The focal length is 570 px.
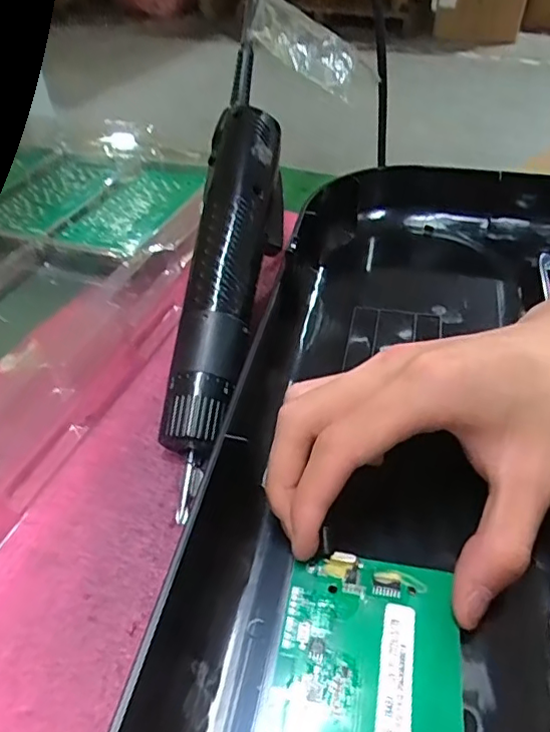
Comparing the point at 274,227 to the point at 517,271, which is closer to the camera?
the point at 274,227

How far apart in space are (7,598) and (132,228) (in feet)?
0.72

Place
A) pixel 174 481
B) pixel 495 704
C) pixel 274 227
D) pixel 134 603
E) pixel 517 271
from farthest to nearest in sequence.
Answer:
1. pixel 517 271
2. pixel 274 227
3. pixel 174 481
4. pixel 134 603
5. pixel 495 704

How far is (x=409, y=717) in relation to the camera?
0.584 ft

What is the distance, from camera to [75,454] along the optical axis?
270 mm

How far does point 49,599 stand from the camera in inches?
8.65

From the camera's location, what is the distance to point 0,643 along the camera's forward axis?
0.21m

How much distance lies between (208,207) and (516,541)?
0.694 ft

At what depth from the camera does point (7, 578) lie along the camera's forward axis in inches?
8.94

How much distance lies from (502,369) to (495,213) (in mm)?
201

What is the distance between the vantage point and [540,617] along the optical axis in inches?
8.09

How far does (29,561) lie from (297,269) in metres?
0.21

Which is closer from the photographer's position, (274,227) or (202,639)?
(202,639)

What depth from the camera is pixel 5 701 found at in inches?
7.64

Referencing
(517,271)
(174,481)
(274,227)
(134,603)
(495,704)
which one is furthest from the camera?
(517,271)

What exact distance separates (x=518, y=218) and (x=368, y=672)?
302 millimetres

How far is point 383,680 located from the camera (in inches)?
7.34

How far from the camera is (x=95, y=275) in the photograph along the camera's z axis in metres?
0.34

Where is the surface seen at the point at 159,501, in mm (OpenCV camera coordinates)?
(-51, 60, 252)

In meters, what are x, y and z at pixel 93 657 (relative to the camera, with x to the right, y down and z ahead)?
(-0.065, 0.104, 0.203)

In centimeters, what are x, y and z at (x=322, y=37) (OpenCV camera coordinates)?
(2.8, -19.5, 33.9)

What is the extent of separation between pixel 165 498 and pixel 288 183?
31.3cm
